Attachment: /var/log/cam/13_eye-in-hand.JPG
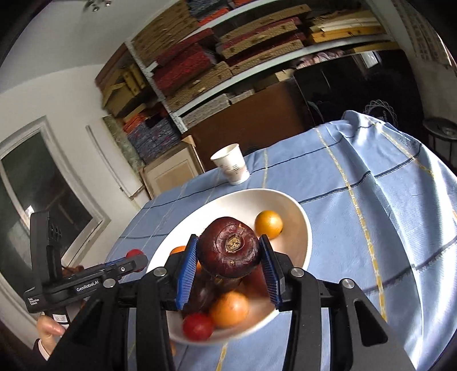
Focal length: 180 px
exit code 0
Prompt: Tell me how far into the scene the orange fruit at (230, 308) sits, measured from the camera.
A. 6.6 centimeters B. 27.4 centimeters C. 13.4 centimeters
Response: C. 13.4 centimeters

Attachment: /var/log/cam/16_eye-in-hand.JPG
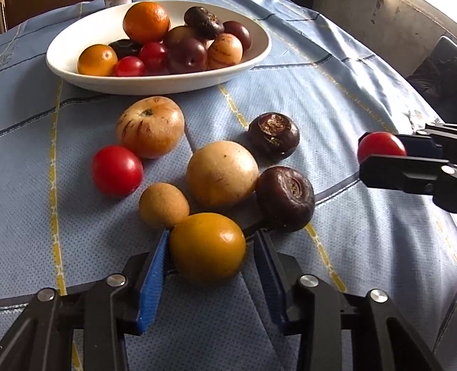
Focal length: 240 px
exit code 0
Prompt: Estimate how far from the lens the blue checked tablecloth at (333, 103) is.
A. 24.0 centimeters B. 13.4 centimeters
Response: A. 24.0 centimeters

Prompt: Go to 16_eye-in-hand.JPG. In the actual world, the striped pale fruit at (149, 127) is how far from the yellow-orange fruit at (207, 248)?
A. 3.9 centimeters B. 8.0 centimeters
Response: B. 8.0 centimeters

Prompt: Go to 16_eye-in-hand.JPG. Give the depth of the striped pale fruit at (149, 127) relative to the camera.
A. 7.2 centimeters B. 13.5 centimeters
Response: B. 13.5 centimeters

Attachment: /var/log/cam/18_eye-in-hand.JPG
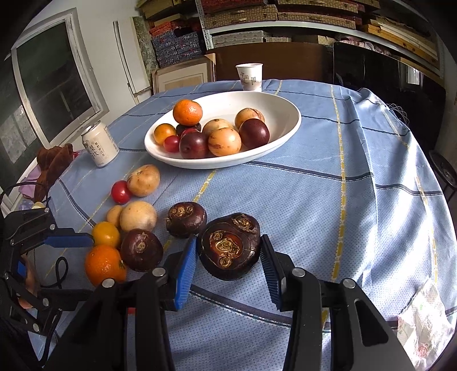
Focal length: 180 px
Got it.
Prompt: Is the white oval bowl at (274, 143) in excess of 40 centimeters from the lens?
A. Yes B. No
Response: B. No

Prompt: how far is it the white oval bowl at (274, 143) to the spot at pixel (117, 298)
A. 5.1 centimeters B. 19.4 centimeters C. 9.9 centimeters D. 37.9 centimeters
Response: B. 19.4 centimeters

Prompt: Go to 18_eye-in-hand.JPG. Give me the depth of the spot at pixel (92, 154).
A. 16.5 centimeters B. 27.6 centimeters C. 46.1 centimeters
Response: B. 27.6 centimeters

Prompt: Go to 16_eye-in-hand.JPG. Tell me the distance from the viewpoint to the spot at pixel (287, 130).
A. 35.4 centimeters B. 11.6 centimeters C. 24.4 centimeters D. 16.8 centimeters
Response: D. 16.8 centimeters

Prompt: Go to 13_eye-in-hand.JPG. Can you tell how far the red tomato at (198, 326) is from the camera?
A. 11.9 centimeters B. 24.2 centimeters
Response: A. 11.9 centimeters

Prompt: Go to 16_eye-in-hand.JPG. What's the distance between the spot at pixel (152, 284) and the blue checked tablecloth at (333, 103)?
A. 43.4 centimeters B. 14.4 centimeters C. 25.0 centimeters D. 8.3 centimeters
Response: C. 25.0 centimeters

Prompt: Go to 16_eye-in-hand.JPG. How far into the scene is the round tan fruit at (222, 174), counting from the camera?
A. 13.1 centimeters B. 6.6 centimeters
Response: A. 13.1 centimeters

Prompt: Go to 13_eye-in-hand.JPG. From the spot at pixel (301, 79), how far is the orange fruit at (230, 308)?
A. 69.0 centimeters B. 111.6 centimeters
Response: B. 111.6 centimeters

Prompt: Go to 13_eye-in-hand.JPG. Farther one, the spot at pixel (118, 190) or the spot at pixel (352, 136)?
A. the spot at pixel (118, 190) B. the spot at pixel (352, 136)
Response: A. the spot at pixel (118, 190)

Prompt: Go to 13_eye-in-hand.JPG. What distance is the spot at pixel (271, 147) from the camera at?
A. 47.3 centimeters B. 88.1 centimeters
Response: A. 47.3 centimeters

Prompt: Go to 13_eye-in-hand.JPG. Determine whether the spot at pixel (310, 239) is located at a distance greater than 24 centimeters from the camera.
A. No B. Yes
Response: A. No

